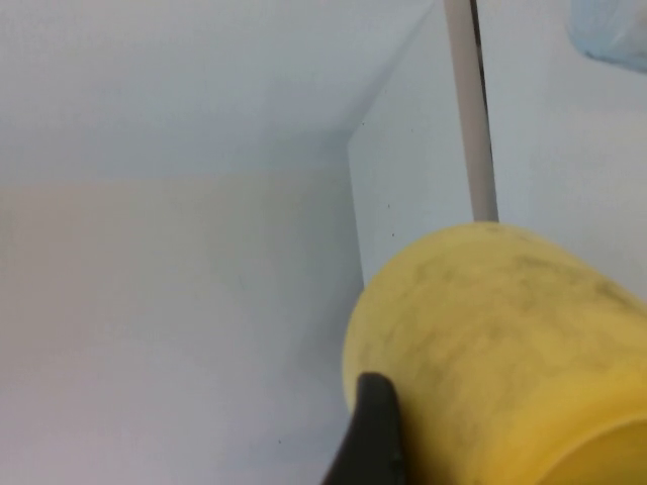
Is the distance from the camera to the surface at [16, 400] smaller than the distance from the camera to the surface at [641, 56]? -> no
Please report how much more distance separates the camera from the surface at [311, 296] than from the surface at [348, 51]. -> 2 ft
If you measured straight from the surface at [301, 178] to the surface at [641, 56] with a ruler, what would you get? -> 4 ft
How far is the surface at [16, 400] from the surface at [348, 51]? -> 3 ft
What's the camera depth reading for the surface at [301, 178]? -> 5 ft
camera to the surface at [144, 406] distance pls -> 5 ft
